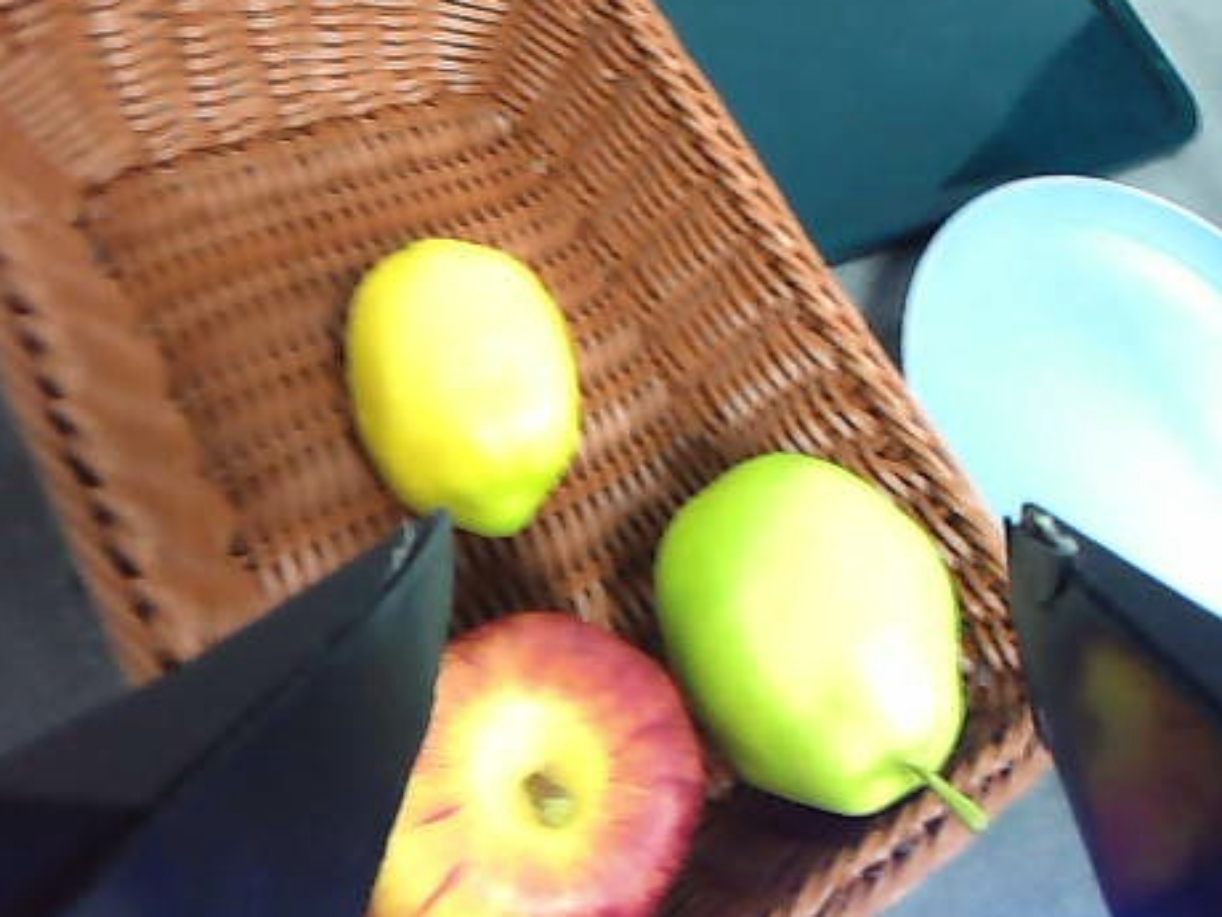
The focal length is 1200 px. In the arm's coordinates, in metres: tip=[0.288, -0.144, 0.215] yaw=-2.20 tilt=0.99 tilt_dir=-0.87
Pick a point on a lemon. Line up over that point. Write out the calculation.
Lemon: pixel (463, 370)
Going straight down, the gripper lands at: (458, 863)
Error right in the image: about -0.021 m
Error up in the image: about 0.095 m
Image right, in the arm's axes = (cos(yaw), sin(yaw)) = (cos(-2.20), sin(-2.20)) = (-0.589, -0.808)
Image up, in the arm's axes = (-sin(yaw), cos(yaw)) = (0.808, -0.589)
Move = error right * image right + error up * image up = -0.021 * (-0.589, -0.808) + 0.095 * (0.808, -0.589) = (0.089, -0.039) m
New position = tip + move = (0.288, -0.144) + (0.089, -0.039) = (0.377, -0.183) m
Distance to move = sqrt(0.089^2 + (-0.039)^2) = 0.097 m
Lined up before moving (within 0.02 m)? 0.097 >= 0.02, so no
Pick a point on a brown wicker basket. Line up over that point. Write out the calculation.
Brown wicker basket: pixel (168, 131)
Going straight down, the gripper lands at: (458, 863)
Error right in the image: about -0.107 m
Error up in the image: about 0.181 m
Image right, in the arm's axes = (cos(yaw), sin(yaw)) = (cos(-2.20), sin(-2.20)) = (-0.589, -0.808)
Image up, in the arm's axes = (-sin(yaw), cos(yaw)) = (0.808, -0.589)
Move = error right * image right + error up * image up = -0.107 * (-0.589, -0.808) + 0.181 * (0.808, -0.589) = (0.209, -0.020) m
New position = tip + move = (0.288, -0.144) + (0.209, -0.020) = (0.497, -0.164) m
Distance to move = sqrt(0.209^2 + (-0.020)^2) = 0.210 m
Lined up before moving (within 0.02 m)? 0.210 >= 0.02, so no
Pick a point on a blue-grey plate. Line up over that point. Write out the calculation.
Blue-grey plate: pixel (1119, 370)
Going straight down, the gripper lands at: (458, 863)
Error right in the image: about 0.225 m
Error up in the image: about 0.180 m
Image right, in the arm's axes = (cos(yaw), sin(yaw)) = (cos(-2.20), sin(-2.20)) = (-0.589, -0.808)
Image up, in the arm's axes = (-sin(yaw), cos(yaw)) = (0.808, -0.589)
Move = error right * image right + error up * image up = 0.225 * (-0.589, -0.808) + 0.180 * (0.808, -0.589) = (0.013, -0.288) m
New position = tip + move = (0.288, -0.144) + (0.013, -0.288) = (0.301, -0.432) m
Distance to move = sqrt(0.013^2 + (-0.288)^2) = 0.288 m
Lined up before moving (within 0.02 m)? 0.288 >= 0.02, so no
